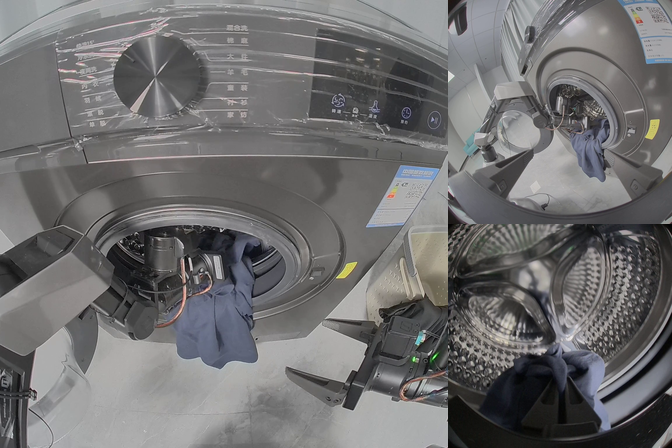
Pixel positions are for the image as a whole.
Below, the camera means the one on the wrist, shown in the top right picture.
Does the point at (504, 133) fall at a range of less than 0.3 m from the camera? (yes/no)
No
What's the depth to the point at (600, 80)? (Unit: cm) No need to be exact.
13 cm
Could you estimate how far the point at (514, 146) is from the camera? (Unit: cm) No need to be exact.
50 cm
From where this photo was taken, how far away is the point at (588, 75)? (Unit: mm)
149 mm
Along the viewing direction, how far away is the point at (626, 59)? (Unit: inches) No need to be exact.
3 in
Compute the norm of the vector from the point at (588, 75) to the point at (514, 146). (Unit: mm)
635 mm
